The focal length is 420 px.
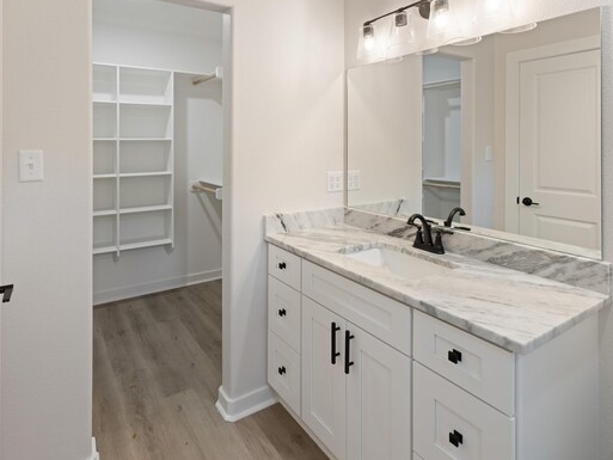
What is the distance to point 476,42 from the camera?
1732 mm

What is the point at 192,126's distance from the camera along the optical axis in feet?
13.3

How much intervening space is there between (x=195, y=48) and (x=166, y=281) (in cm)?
229

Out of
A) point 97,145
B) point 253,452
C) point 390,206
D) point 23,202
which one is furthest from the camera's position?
point 97,145

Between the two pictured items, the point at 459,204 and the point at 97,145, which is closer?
the point at 459,204

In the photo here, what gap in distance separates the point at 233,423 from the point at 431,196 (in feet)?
4.97

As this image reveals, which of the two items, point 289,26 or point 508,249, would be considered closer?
point 508,249

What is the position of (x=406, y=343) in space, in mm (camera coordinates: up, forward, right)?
(-362, 1362, 317)

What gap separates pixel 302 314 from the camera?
1.92m

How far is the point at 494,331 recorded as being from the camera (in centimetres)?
109

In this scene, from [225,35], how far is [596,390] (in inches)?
82.9

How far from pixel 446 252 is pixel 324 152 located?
89 centimetres

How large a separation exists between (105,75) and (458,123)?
3016 mm

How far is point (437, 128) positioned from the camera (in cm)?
202

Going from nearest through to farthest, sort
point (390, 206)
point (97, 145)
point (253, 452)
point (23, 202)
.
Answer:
1. point (23, 202)
2. point (253, 452)
3. point (390, 206)
4. point (97, 145)

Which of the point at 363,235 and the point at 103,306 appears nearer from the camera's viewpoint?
the point at 363,235

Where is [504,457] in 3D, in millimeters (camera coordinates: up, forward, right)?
(-567, 1091, 493)

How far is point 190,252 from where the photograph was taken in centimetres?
417

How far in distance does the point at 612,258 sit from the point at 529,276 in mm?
249

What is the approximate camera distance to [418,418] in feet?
4.38

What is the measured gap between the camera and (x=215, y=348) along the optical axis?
2.88 metres

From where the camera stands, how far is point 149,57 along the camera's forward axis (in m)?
3.65

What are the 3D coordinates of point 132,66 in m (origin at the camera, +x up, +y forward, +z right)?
(1.43, 3.51, -1.53)
